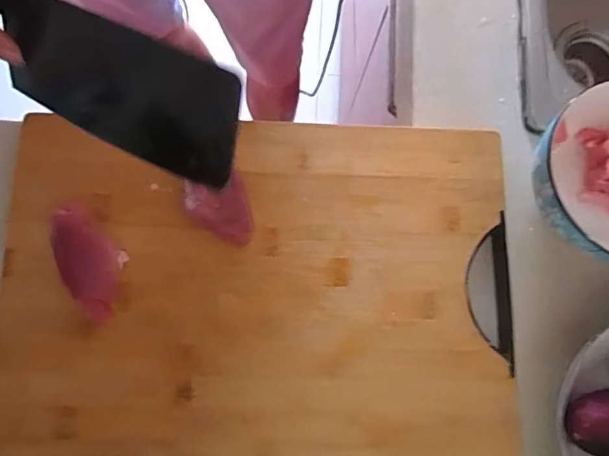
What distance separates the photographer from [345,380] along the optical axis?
0.340 metres

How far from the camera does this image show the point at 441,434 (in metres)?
0.330

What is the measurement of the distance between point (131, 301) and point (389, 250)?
19.7cm

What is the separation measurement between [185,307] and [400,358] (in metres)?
0.163

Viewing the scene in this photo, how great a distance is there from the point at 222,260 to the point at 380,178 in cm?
13.8

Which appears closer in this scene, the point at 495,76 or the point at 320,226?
the point at 320,226

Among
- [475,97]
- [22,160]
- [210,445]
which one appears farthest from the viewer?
[475,97]

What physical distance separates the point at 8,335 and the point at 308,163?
255mm

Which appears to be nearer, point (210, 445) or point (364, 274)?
point (210, 445)

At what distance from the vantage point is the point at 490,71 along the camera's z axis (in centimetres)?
42.1

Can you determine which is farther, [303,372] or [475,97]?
[475,97]

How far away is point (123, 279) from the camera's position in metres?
0.340

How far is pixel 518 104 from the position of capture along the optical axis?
41.7 cm

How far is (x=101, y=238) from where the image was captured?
340 millimetres

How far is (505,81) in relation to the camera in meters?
0.420

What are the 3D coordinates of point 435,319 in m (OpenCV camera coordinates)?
(0.096, 0.069, 0.355)

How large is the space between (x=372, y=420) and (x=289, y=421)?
0.058 metres

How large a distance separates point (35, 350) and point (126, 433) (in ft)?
0.291

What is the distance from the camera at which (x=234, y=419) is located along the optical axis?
327 mm

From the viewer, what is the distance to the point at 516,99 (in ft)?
1.369

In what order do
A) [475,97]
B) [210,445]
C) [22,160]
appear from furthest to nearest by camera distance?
[475,97] → [22,160] → [210,445]

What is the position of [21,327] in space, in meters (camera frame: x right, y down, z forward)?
(-0.206, 0.073, 0.333)

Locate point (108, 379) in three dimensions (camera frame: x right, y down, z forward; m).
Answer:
(-0.141, 0.109, 0.331)
